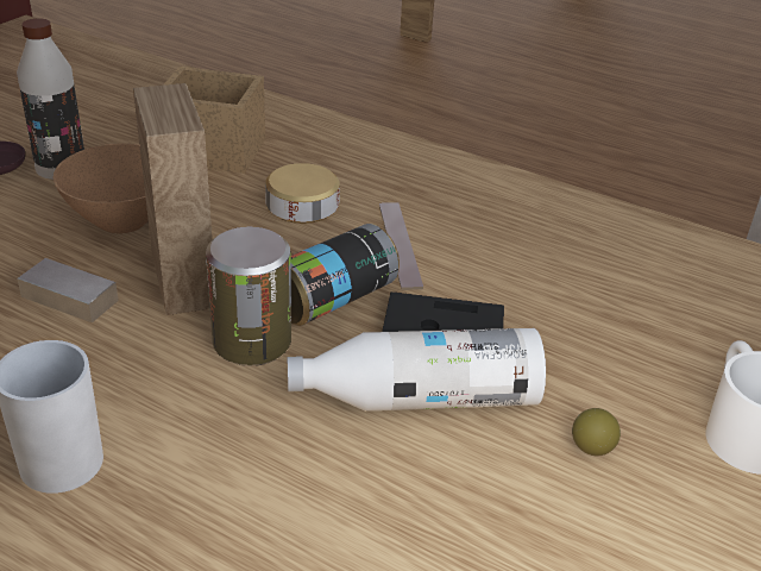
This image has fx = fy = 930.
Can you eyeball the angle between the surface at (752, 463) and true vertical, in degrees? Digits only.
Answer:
3
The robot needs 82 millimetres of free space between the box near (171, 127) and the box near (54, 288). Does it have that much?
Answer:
no
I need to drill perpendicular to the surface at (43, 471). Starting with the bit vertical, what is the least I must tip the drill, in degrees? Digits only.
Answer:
89
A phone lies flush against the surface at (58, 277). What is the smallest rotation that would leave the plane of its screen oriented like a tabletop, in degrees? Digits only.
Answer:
0
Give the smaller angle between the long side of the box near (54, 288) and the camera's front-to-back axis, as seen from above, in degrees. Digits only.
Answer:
67
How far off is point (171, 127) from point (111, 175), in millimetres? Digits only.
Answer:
280
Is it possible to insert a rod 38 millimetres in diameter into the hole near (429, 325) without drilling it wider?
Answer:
no
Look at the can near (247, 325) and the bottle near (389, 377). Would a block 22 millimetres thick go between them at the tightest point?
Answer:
yes
